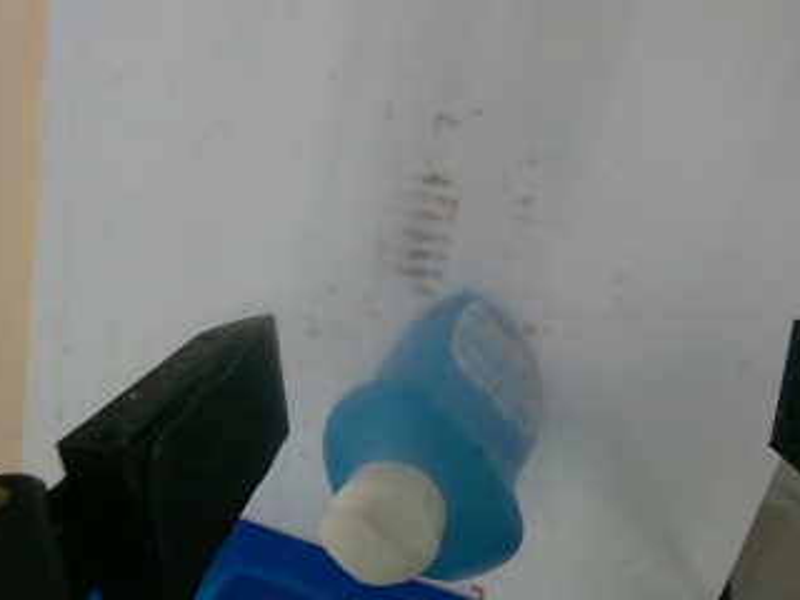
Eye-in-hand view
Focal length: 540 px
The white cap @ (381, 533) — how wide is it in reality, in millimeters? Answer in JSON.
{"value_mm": 32}
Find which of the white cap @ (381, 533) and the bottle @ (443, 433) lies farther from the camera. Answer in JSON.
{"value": "bottle"}
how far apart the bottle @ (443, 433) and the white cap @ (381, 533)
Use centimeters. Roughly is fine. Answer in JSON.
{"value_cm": 4}
